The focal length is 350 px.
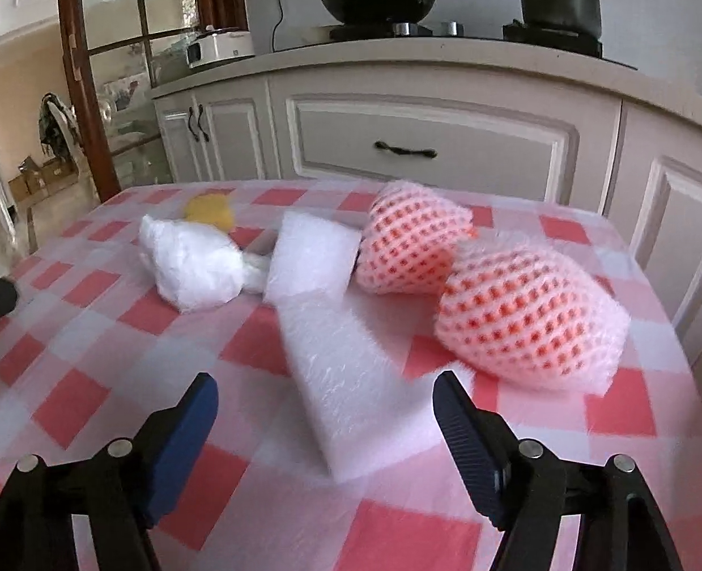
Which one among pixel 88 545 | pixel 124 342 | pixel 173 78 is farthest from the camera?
pixel 173 78

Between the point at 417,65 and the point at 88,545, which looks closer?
the point at 88,545

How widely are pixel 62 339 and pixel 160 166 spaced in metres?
1.523

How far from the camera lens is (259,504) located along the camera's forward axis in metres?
0.136

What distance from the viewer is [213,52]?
1.084m

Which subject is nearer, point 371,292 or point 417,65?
point 371,292

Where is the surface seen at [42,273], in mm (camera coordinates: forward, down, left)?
(329, -18, 407)

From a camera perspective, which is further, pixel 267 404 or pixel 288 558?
pixel 267 404

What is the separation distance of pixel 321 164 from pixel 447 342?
68.5 cm

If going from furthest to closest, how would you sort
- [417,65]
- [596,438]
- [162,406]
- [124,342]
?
[417,65] > [124,342] > [162,406] > [596,438]

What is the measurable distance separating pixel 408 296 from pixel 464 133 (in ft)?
1.327

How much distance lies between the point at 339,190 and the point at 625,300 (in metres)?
0.348

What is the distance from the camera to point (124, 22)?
960 mm

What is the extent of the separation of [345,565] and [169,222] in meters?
0.239

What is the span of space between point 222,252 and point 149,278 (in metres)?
0.124

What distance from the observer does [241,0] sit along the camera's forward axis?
3.994ft

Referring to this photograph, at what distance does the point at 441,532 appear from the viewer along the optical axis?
0.122 meters

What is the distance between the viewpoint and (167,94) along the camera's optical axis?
1.025 m

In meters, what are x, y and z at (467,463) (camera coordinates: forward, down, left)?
(0.081, 0.047, -0.032)

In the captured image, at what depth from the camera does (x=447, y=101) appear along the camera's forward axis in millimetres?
512

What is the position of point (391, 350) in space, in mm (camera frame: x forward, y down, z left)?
(213, 40, -25)

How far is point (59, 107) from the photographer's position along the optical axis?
5.251 feet

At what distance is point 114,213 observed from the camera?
463 millimetres
